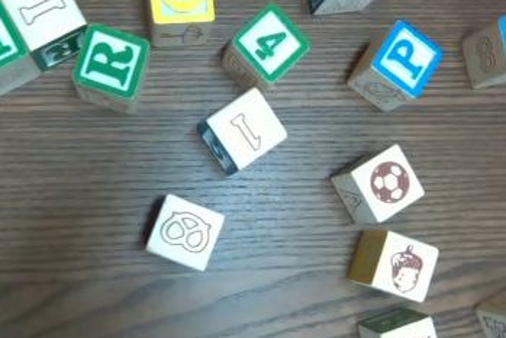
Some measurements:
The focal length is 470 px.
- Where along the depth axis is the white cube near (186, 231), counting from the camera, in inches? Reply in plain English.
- The white cube near (186, 231) sits 8.9 in from the camera.
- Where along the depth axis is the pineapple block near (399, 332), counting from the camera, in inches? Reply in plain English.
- The pineapple block near (399, 332) sits 9.5 in from the camera.
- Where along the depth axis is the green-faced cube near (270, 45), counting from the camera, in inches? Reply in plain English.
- The green-faced cube near (270, 45) sits 9.0 in from the camera.
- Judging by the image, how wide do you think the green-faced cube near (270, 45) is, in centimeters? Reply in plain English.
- Measured across, the green-faced cube near (270, 45) comes to 3.8 cm.
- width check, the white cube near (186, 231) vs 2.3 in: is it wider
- no
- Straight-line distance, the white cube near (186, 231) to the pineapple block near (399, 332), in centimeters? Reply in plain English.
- A straight line from the white cube near (186, 231) to the pineapple block near (399, 332) would be 12.1 cm long.
